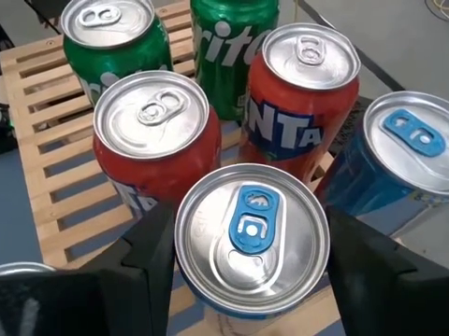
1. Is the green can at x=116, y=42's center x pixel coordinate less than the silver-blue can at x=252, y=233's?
Yes.
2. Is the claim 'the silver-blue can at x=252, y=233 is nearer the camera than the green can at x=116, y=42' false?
No.
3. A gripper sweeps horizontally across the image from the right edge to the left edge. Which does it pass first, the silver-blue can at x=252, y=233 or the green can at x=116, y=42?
The silver-blue can.
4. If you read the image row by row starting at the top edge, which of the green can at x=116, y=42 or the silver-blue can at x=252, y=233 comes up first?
The green can.
